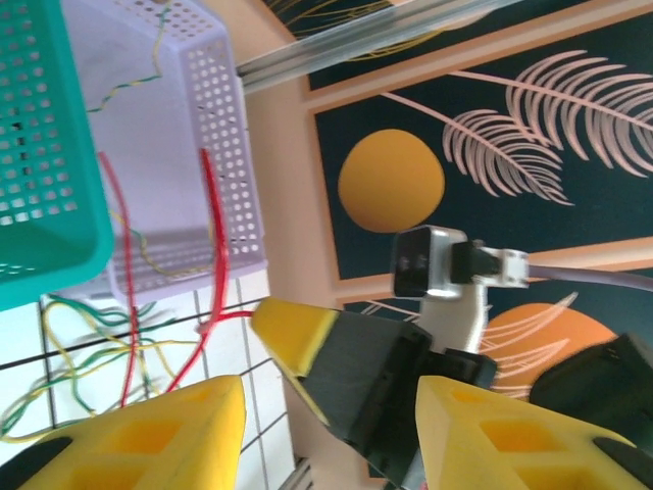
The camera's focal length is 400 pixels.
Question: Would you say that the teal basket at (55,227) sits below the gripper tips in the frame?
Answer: no

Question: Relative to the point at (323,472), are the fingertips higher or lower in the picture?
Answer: higher

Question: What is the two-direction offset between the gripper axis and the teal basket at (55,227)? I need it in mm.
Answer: left: 197 mm, then down: 43 mm

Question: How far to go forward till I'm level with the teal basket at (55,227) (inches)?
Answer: about 7.7 in

